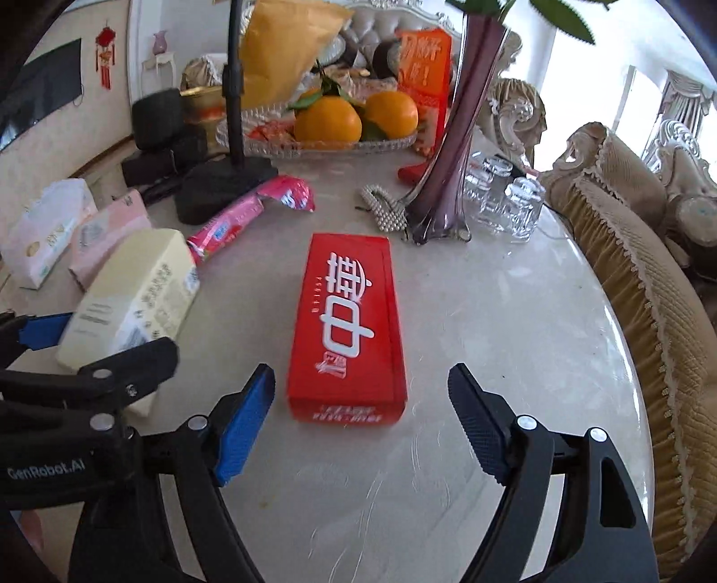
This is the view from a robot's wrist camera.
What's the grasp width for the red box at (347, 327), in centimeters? About 4.4 cm across.
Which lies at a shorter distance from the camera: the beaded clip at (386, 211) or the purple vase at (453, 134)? It's the purple vase.
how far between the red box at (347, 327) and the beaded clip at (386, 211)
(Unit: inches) It comes to 5.7 in.
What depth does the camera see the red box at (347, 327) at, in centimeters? Approximately 11.4 cm.
